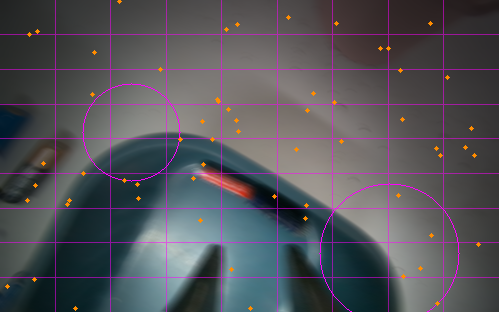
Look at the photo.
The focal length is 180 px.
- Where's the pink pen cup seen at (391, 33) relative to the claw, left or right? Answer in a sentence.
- Relative to the end effector, the pink pen cup seen at (391, 33) falls on the right.
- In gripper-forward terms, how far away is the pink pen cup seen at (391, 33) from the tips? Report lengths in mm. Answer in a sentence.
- The remaining forward travel before the fingers are even with the pink pen cup seen at (391, 33) is 64 mm.
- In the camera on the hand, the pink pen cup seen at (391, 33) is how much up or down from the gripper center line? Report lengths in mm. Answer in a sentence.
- In the gripper frame, the pink pen cup seen at (391, 33)'s up/down displacement from the approach line is 102 mm up.
